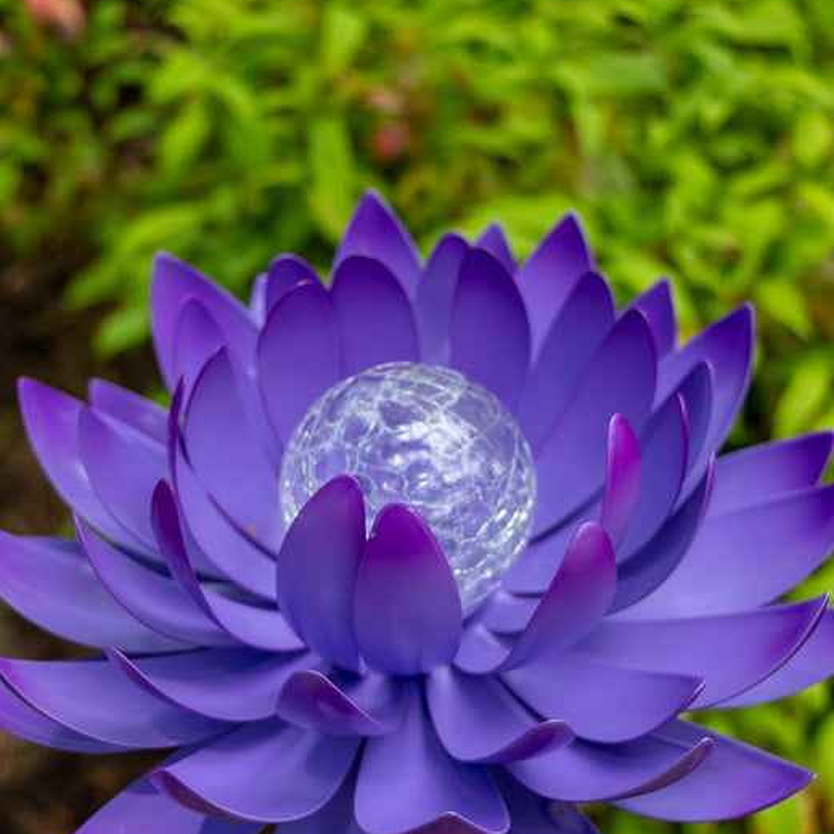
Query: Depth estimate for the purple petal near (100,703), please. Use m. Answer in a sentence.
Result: The range from the camera to the purple petal near (100,703) is 0.537 metres.
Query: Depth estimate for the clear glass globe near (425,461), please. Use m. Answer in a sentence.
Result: The range from the camera to the clear glass globe near (425,461) is 0.552 metres.
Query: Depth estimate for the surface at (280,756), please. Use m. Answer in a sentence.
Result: The range from the camera to the surface at (280,756) is 0.535 metres.
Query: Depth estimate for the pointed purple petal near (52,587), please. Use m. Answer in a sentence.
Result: The range from the camera to the pointed purple petal near (52,587) is 0.567 metres.
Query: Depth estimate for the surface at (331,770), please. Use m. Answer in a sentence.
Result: The range from the camera to the surface at (331,770) is 0.532 metres.
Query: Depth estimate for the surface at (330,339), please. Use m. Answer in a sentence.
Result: The range from the camera to the surface at (330,339) is 0.590 metres.
